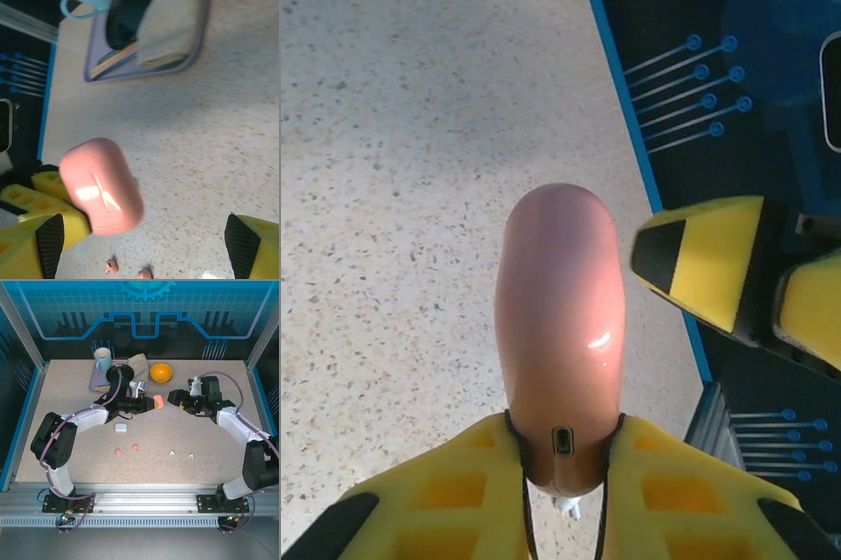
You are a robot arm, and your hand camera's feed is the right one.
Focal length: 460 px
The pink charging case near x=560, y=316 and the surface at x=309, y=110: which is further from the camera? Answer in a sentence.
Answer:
Of the pink charging case near x=560, y=316 and the surface at x=309, y=110, the more remote from the camera is the surface at x=309, y=110.
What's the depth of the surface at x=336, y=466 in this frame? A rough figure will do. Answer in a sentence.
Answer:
From where the picture was taken, the surface at x=336, y=466 is about 20cm away.
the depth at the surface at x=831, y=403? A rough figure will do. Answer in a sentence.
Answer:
The image puts the surface at x=831, y=403 at a depth of 63cm.
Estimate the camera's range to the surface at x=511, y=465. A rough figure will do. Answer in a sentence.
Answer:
Measured from the camera, the surface at x=511, y=465 is 7cm away.
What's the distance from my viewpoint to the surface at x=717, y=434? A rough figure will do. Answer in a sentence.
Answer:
The camera depth at the surface at x=717, y=434 is 65cm.
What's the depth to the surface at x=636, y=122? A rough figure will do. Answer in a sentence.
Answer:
The surface at x=636, y=122 sits 62cm from the camera.
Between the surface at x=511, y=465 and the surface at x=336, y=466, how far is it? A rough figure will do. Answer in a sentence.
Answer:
The direct distance between the surface at x=336, y=466 and the surface at x=511, y=465 works out to 17cm.
